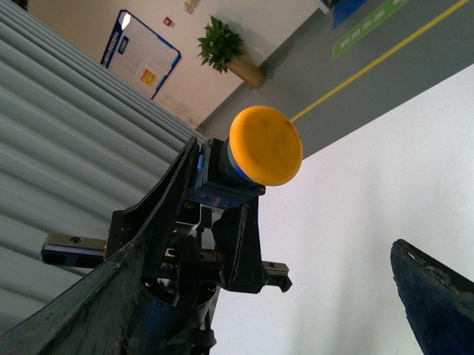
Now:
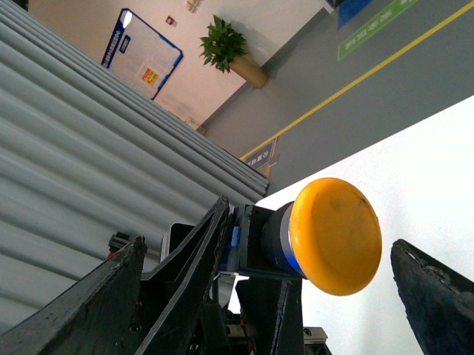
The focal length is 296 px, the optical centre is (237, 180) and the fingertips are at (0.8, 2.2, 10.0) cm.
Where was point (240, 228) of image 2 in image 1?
[204, 155]
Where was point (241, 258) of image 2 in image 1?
[203, 176]
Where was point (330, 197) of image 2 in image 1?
[260, 116]
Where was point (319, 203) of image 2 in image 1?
[250, 119]
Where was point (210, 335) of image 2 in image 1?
[186, 254]
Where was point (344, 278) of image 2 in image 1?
[270, 171]
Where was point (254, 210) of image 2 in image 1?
[215, 142]
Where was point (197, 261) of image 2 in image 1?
[171, 182]
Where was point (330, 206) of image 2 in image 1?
[260, 122]
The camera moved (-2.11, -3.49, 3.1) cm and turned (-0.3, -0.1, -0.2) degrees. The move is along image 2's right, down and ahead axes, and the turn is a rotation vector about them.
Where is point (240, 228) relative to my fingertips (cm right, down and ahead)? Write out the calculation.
Match in image 1: (204, 155)
Lens distortion: small
With the camera's turn undone = (204, 155) rotated by (0.3, 0.1, 0.2) degrees = (205, 153)
Shift in y = 153 - 228 = -75 px
Pixels from centre = 153 - 180 = -27 px
Depth = (focal length * move down - pixels from centre * move ahead) / shift = (296 * (-3.49) - (-27) * 3.1) / (-75) = (-1033.04 - (-83.7)) / (-75) = -949.34 / (-75) = 12.7 cm
Right of the camera = (x - centre x) * depth / focal length = (240 - 237) * 12.7 / 296 = 0.1 cm
Down from the camera = (y - centre y) * depth / focal length = (228 - 180) * 12.7 / 296 = 2.1 cm
From the fingertips = (right, down, depth) - fingertips = (0.1, 2.1, 12.7) - (0.8, 2.2, 10.0) = (-0.7, -0.1, 2.7) cm
If I closed now, would that point be between the fingertips? no
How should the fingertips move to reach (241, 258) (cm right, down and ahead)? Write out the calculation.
Match in image 1: (203, 176)
Lens distortion: small
With the camera's turn undone = (203, 176) rotated by (0.3, 0.1, 0.2) degrees = (204, 174)
Shift in y = 174 - 258 = -84 px
Pixels from centre = 174 - 180 = -6 px
Depth = (focal length * move down - pixels from centre * move ahead) / shift = (296 * (-3.49) - (-6) * 3.1) / (-84) = (-1033.04 - (-18.6)) / (-84) = -1014.44 / (-84) = 12.1 cm
Right of the camera = (x - centre x) * depth / focal length = (241 - 237) * 12.1 / 296 = 0.2 cm
Down from the camera = (y - centre y) * depth / focal length = (258 - 180) * 12.1 / 296 = 3.2 cm
From the fingertips = (right, down, depth) - fingertips = (0.2, 3.2, 12.1) - (0.8, 2.2, 10.0) = (-0.6, 1.0, 2.1) cm
If I closed now, would that point be between the fingertips? maybe
